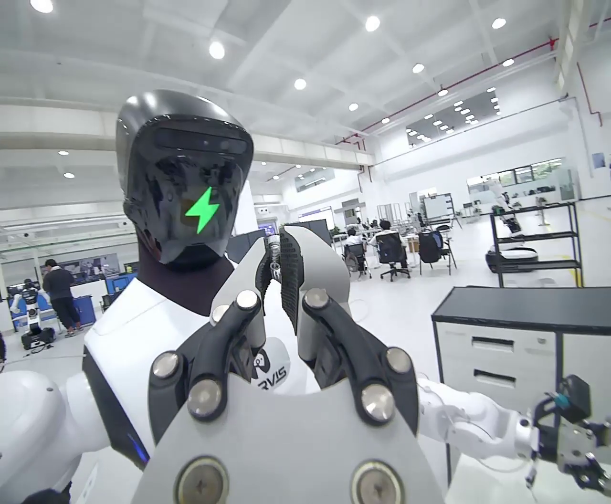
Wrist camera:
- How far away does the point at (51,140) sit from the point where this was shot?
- About 3.54 m
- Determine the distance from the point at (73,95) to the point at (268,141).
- About 3.89 m
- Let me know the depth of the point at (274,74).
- About 4.40 m
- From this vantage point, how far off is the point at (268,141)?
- About 6.08 m
